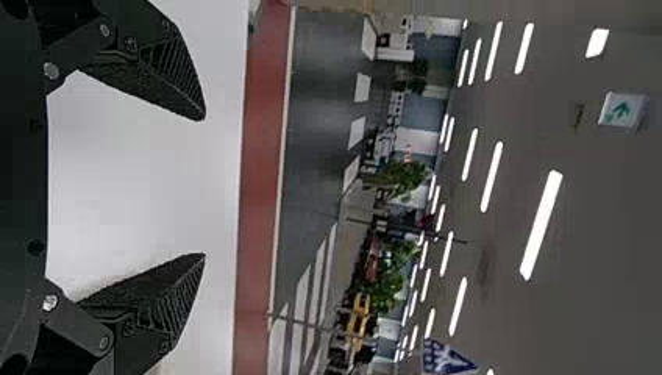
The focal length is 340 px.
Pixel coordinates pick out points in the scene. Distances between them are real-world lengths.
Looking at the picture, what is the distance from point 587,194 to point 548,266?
0.84 meters

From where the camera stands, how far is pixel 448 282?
735.7 cm

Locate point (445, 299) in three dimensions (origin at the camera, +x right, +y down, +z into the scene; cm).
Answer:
(246.0, 243.1, 723.6)

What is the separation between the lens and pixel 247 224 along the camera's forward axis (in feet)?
9.19

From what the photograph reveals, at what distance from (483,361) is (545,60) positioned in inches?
161.41

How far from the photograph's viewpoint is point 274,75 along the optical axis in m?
2.77

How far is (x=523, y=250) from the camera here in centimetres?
396.6

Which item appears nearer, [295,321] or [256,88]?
[256,88]

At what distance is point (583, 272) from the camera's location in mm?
2738

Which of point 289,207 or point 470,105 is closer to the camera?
point 289,207

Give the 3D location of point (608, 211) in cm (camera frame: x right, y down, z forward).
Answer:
(211.4, 19.6, 255.4)

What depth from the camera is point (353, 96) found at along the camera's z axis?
21.448ft

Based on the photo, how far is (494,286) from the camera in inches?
185.51

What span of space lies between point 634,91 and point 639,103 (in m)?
0.15

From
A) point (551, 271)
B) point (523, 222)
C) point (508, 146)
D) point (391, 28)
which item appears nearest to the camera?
point (551, 271)

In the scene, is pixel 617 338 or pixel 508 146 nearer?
pixel 617 338

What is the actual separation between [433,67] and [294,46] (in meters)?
11.23

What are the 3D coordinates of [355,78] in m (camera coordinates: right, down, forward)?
(0.459, -2.049, 6.464)

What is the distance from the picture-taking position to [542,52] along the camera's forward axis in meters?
4.45

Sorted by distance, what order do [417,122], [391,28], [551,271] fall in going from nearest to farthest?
[551,271], [391,28], [417,122]

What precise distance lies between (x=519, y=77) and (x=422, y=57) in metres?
8.37

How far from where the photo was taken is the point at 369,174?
9195 millimetres

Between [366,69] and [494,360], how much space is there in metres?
6.04
